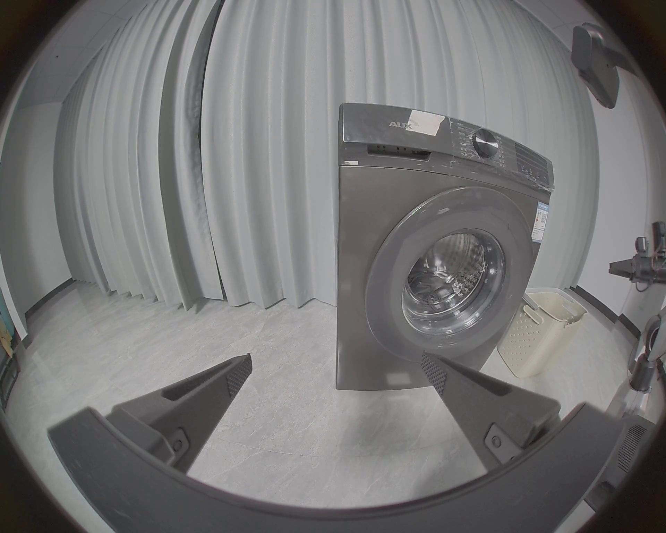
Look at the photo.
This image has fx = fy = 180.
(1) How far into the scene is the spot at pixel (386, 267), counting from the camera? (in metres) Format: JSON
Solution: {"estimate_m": 0.339}
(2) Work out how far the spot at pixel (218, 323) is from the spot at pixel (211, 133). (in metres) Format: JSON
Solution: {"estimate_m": 1.018}
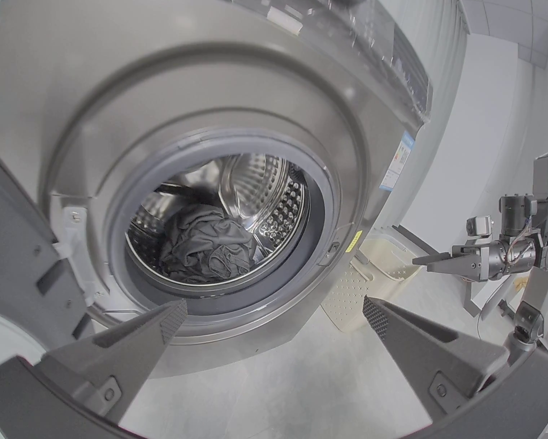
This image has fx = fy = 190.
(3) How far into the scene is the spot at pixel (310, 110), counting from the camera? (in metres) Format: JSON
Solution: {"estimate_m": 0.172}
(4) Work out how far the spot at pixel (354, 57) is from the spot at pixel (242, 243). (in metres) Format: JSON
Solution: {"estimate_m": 0.363}
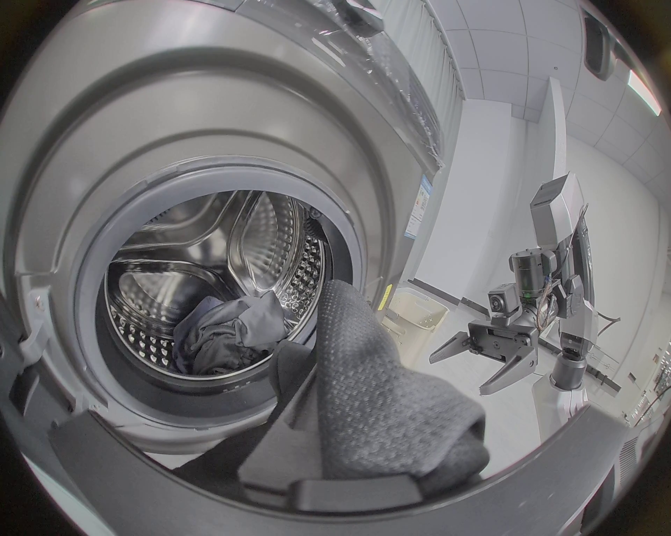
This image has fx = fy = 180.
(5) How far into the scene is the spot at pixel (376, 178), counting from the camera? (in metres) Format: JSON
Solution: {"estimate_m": 0.197}
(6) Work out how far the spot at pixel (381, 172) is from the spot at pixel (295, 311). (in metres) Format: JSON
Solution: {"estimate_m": 0.290}
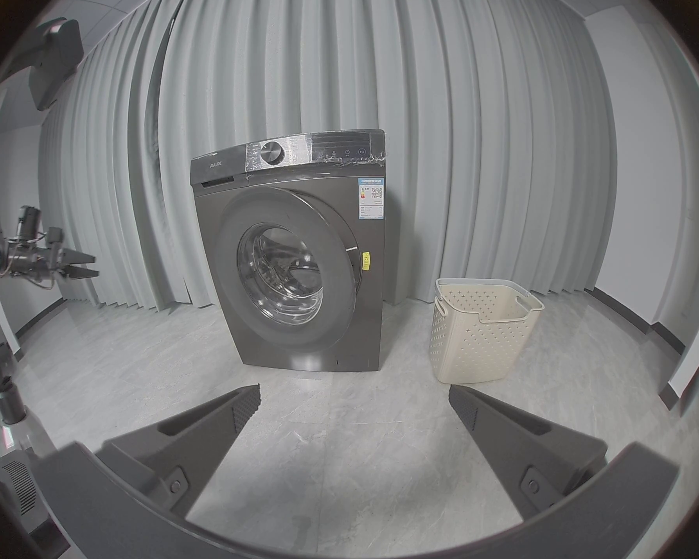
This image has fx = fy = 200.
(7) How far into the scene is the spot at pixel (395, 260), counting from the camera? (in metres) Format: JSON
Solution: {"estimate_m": 1.147}
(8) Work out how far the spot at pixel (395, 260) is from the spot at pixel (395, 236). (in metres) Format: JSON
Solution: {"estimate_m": 0.137}
